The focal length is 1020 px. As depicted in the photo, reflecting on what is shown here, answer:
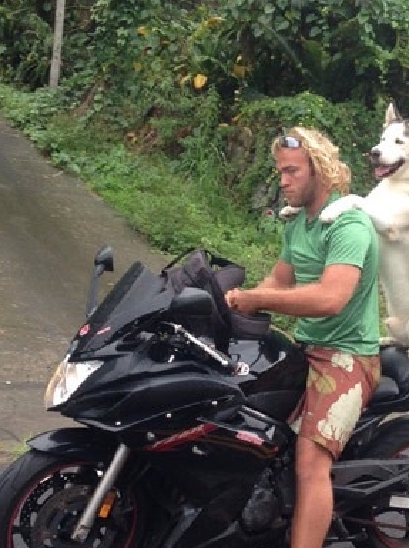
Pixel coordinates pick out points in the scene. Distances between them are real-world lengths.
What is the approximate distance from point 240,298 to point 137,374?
506 millimetres

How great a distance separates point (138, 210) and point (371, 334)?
850 centimetres

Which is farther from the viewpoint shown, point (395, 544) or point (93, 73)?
point (93, 73)

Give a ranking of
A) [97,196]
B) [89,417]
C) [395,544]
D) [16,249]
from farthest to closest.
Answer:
[97,196] → [16,249] → [395,544] → [89,417]

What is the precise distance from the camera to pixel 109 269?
13.5ft

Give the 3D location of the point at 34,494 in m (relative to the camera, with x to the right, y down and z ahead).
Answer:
(-0.67, 0.87, 4.03)

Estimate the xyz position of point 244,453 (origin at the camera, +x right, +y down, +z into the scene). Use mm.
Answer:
(162, 724, 4090)

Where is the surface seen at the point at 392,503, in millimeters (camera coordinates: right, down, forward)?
(866, 1053, 4615)

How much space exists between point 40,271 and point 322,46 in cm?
499

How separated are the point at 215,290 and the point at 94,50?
45.3 ft

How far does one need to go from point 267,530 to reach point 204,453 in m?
0.48

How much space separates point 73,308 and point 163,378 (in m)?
5.89

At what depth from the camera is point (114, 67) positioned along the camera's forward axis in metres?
16.1

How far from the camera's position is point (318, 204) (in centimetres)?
422

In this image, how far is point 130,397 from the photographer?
12.6 ft

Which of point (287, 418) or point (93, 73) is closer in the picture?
point (287, 418)

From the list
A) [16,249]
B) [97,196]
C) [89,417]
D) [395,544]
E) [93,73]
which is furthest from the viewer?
[93,73]

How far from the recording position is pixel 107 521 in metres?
4.13

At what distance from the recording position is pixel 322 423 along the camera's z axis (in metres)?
4.14

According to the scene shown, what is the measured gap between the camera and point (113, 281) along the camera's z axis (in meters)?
10.4

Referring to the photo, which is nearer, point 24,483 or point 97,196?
point 24,483

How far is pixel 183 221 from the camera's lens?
1213 cm

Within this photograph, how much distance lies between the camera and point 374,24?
1264cm
